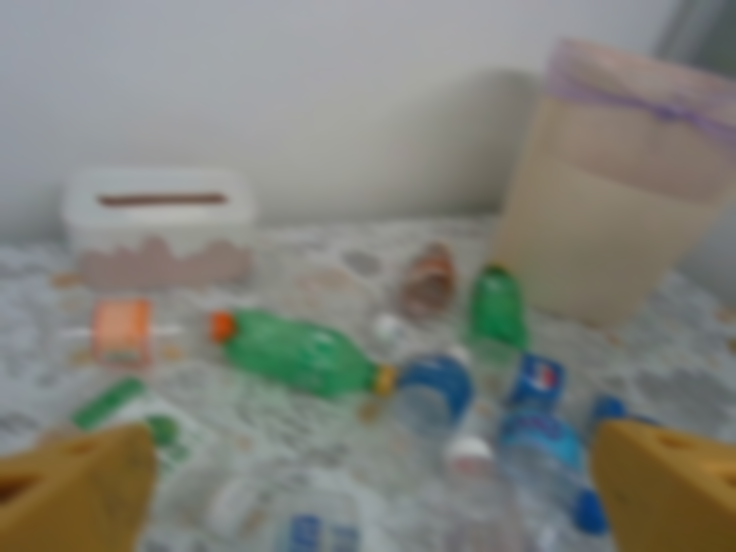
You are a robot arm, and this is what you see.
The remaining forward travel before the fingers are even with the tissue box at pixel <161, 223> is 14.4 inches.
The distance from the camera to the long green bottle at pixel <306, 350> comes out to 15.9 inches.
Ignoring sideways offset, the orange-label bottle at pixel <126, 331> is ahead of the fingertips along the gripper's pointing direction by 10.1 inches.
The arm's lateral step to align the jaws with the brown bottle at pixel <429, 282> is 2.7 inches right.
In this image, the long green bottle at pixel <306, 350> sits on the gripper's left.
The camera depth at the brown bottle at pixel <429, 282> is 20.4 inches.
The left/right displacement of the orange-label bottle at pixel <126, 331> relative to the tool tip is 8.2 inches left.
